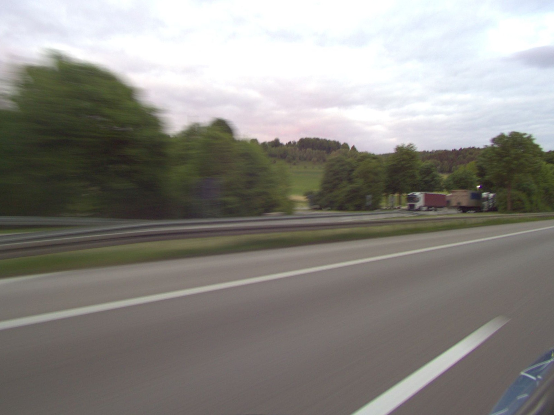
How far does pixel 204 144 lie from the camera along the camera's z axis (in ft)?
117

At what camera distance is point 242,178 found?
36.5 metres

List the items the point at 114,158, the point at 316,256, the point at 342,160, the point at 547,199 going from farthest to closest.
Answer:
the point at 342,160, the point at 547,199, the point at 114,158, the point at 316,256

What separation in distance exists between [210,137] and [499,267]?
30.4 metres

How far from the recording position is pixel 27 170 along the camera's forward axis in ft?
66.6

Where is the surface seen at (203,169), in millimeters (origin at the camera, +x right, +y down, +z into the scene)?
(-8903, -4395, 41238)

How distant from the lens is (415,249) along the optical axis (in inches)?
465

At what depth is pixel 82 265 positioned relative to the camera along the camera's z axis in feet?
25.0

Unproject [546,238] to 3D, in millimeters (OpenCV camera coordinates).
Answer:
(12431, 1351, 16735)

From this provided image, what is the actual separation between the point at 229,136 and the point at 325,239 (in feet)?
92.9

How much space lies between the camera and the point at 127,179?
81.0 ft

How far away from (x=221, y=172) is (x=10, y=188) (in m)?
20.5

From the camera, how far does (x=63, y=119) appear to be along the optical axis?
20485 mm

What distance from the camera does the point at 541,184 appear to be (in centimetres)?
5470

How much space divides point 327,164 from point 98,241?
70.5 metres

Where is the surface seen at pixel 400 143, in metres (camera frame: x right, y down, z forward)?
(28.32, -14.26, 81.15)

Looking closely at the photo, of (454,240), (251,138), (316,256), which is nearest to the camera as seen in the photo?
(316,256)

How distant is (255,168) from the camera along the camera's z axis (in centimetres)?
4138

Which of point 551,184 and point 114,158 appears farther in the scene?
point 551,184

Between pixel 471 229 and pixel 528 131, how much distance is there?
124ft

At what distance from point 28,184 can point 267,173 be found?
28761 mm

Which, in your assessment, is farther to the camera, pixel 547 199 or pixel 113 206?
pixel 547 199
